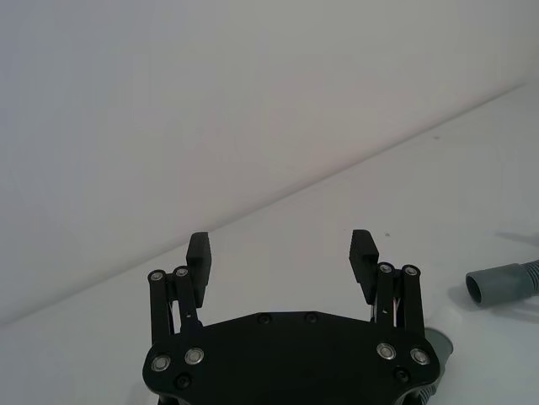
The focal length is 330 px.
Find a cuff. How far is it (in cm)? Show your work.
Position in the image: (497, 286)
Endpoints: (497, 267), (503, 302)
Size in pixels = √((503 − 497)² + (302 − 267)²) = 36 px
True size ≈ 2.6 cm
Depth = focal length × true size / size in pixels = 330 × 2.6 / 36 = 23.8 cm
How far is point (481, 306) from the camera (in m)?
0.260
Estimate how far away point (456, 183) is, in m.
0.420
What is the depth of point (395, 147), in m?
0.522
